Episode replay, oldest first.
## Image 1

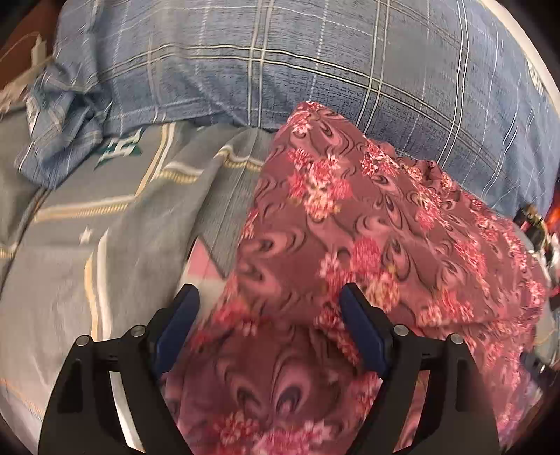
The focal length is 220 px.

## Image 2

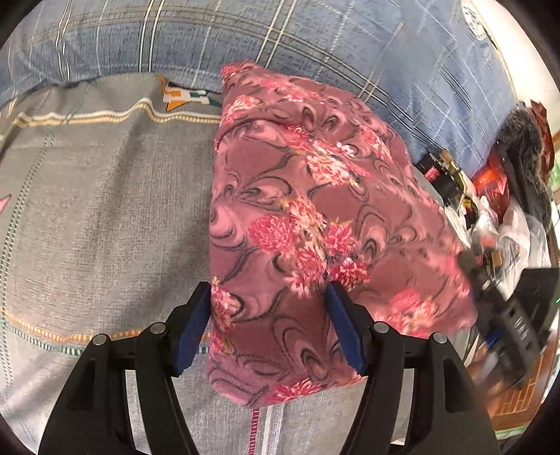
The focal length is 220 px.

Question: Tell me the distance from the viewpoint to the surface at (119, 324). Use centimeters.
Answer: I'd say 10 centimeters.

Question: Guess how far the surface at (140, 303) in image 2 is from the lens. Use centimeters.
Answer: Roughly 11 centimeters.

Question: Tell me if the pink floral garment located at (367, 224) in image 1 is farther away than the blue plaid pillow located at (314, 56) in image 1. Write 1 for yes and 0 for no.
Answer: 0

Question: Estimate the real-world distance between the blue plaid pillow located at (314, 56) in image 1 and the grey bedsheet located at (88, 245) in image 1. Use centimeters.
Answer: I get 29 centimeters.

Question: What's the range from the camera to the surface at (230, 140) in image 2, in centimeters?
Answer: It's 13 centimeters away.

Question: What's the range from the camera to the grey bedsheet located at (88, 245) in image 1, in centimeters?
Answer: Around 12 centimeters.

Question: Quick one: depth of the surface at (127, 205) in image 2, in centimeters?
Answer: Its depth is about 13 centimeters.

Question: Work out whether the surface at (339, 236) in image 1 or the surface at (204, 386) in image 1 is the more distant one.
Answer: The surface at (339, 236) in image 1, by depth.

